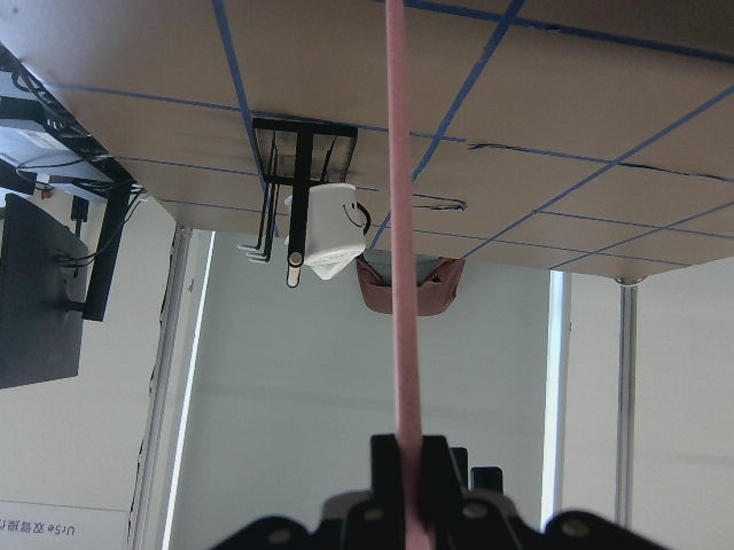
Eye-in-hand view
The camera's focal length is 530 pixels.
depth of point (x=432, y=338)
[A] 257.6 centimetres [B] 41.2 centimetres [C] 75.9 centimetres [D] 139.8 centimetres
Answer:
A
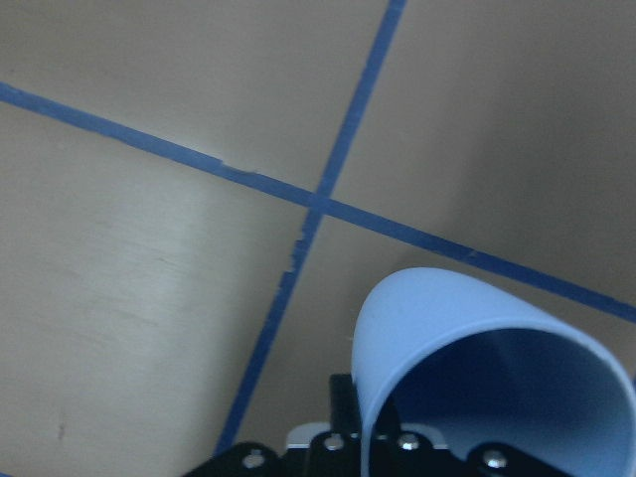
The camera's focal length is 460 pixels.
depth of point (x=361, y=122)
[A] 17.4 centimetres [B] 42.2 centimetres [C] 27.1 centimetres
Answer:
C
